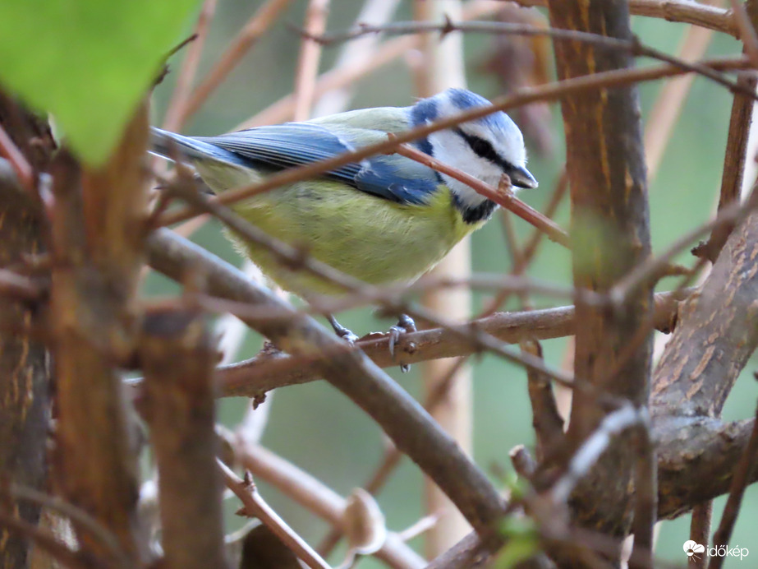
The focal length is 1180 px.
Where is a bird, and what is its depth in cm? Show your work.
Location: (364, 193)
Edge pixels: (150, 150), (535, 180)
Size in the image = sqrt((535 - 150)^2 + (180 - 150)^2) = 386 px
Actual size ≈ 10.3 cm
Distance = focal length * actual size / size in the image = 1180 * 10.3 / 386 = 31.5 cm
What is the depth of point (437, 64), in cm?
37.7
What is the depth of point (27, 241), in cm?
19.7
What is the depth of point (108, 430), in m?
0.147
